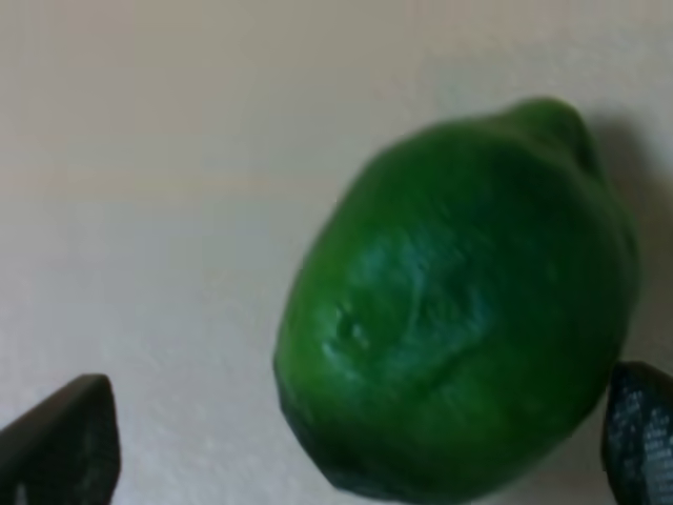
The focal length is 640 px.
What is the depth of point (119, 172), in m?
0.19
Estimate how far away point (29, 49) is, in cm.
19.1
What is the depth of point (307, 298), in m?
0.12
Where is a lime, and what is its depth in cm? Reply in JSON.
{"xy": [464, 315], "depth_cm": 10.4}
